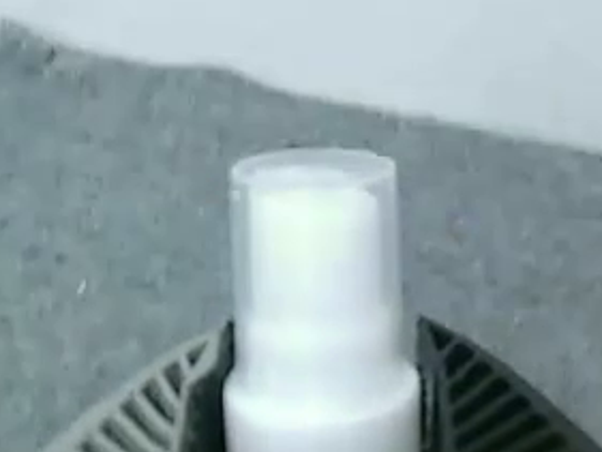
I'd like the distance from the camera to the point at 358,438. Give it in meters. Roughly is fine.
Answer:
0.12
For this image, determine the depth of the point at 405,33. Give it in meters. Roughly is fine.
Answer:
0.48
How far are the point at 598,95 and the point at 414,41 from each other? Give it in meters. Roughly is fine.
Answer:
0.10
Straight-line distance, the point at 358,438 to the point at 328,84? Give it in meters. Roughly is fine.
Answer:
0.41
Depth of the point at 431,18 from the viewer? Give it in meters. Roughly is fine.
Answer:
0.48
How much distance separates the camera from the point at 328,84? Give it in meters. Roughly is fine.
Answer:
0.52
